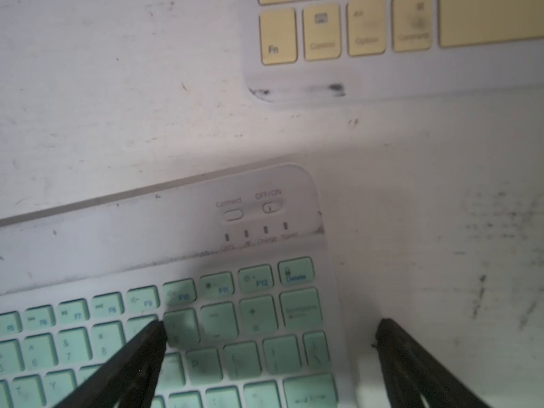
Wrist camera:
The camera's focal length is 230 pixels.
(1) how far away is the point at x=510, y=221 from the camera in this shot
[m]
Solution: ~0.091 metres
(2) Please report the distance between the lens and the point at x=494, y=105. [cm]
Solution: ~8.8 centimetres
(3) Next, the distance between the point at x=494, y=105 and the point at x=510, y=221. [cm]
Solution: ~4.3 centimetres
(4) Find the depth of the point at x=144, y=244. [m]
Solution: ~0.102 metres
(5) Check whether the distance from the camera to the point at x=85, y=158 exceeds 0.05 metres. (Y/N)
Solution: Y
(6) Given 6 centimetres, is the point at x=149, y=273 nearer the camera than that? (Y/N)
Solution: N
